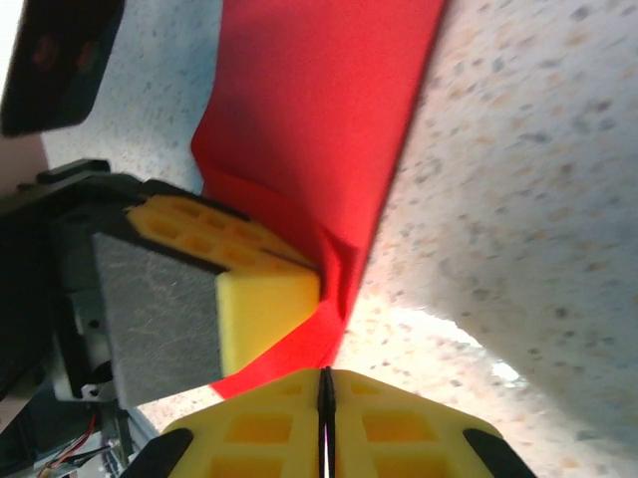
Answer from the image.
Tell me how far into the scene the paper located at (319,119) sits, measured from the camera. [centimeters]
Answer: 12.1 cm, roughly.
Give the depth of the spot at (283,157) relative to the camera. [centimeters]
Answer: About 13.7 cm from the camera.
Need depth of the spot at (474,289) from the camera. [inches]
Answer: Roughly 3.8 in.
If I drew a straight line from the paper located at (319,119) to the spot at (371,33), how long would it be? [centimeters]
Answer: I'd say 2.9 cm.
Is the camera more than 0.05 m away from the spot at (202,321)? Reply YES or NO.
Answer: YES
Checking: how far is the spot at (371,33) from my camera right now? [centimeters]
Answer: Depth: 10.3 cm.
